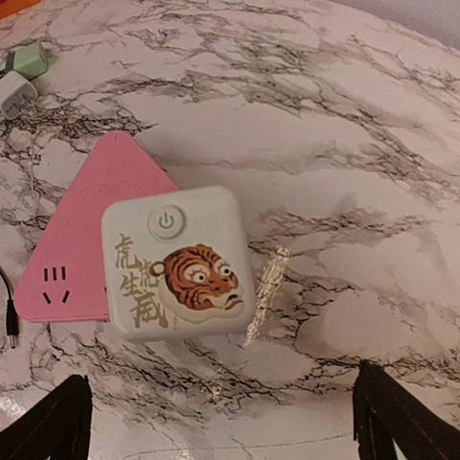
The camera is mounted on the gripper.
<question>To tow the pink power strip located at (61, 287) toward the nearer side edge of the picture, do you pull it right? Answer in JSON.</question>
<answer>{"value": "no"}</answer>
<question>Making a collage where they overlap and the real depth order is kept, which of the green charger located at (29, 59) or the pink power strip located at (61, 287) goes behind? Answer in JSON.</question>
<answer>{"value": "the green charger"}</answer>
